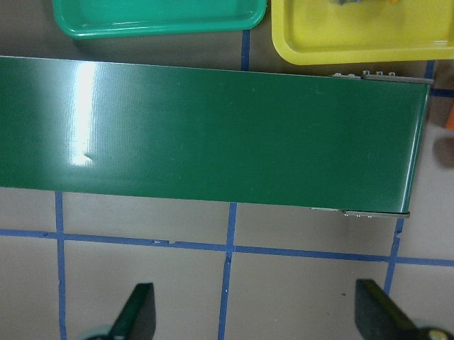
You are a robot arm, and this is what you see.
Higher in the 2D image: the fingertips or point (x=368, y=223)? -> point (x=368, y=223)
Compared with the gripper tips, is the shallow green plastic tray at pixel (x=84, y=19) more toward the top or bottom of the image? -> top
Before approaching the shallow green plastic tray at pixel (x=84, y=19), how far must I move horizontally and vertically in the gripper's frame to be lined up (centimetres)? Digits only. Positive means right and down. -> -19.3, -21.7
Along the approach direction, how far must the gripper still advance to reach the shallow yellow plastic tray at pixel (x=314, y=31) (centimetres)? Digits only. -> 27.5
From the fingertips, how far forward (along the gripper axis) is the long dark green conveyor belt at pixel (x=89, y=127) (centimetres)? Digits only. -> 22.4
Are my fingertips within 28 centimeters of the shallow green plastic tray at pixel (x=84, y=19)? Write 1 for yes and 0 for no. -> 0
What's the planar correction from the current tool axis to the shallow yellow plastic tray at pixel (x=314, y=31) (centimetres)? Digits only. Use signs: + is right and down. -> 9.5, -20.2
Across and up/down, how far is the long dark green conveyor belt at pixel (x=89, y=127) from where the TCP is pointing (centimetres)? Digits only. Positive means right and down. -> -17.1, -8.2
